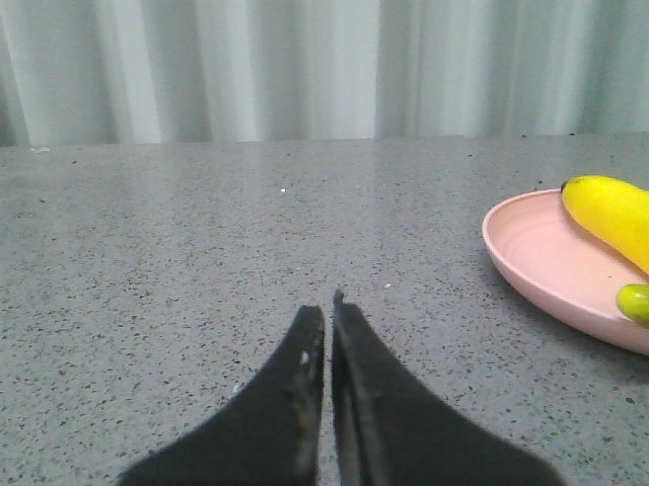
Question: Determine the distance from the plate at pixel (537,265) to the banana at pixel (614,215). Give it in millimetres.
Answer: 54

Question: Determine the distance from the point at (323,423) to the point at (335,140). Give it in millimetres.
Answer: 499

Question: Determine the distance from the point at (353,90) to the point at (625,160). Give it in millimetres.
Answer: 329

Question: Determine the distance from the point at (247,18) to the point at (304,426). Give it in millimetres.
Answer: 626

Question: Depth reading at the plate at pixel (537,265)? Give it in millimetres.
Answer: 324

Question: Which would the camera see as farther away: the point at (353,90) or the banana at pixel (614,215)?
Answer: point at (353,90)

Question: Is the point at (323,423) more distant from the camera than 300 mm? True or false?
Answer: false

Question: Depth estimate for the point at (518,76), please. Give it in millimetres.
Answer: 669

